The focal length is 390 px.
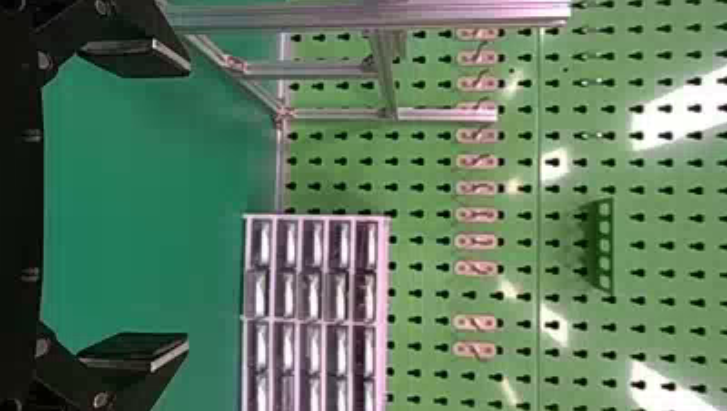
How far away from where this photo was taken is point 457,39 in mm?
749

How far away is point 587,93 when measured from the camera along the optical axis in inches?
28.09

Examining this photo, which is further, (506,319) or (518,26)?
(506,319)

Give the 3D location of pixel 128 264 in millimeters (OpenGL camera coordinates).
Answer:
(-229, -58, -385)

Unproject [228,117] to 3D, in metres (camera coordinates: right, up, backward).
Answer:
(-0.198, 0.129, -0.579)

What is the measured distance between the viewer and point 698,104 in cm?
68.7

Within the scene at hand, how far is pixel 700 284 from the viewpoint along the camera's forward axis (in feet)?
2.202

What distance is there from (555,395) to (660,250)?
1.057 ft

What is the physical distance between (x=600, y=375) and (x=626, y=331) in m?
0.090

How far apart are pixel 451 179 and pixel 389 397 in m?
0.428

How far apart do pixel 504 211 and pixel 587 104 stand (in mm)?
252

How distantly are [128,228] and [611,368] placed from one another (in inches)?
30.71

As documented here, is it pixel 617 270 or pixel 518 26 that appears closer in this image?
pixel 518 26

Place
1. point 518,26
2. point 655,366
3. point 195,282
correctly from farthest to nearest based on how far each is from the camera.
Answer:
point 655,366, point 195,282, point 518,26

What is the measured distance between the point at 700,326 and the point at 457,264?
433 millimetres

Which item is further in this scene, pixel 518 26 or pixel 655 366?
pixel 655 366

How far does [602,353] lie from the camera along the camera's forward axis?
69.9cm

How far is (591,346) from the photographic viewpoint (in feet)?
2.256

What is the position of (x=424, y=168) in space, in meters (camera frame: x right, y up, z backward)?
(0.116, 0.071, -0.746)

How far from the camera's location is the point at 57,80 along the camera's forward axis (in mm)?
306

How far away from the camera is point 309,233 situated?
618mm

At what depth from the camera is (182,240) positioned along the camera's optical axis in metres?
0.474

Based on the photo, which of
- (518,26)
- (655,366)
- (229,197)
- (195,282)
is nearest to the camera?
(518,26)
